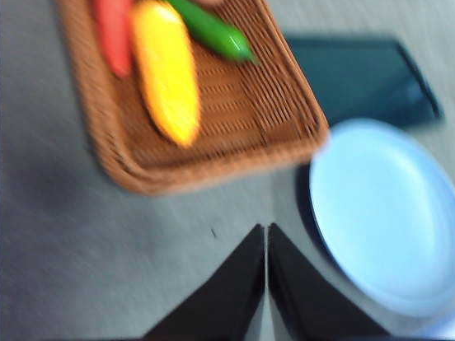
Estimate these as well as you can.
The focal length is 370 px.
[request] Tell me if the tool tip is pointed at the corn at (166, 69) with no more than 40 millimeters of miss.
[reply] No.
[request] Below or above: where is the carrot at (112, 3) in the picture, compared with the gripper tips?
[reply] Above.
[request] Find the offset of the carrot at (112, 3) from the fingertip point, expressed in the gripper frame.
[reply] 138 millimeters to the left, 71 millimeters up, 252 millimeters forward.
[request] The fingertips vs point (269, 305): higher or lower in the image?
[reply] Higher.
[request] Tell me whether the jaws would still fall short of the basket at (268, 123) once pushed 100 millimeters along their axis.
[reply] Yes.
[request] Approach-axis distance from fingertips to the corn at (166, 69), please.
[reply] 208 millimeters.
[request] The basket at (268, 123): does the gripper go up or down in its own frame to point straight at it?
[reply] Down.
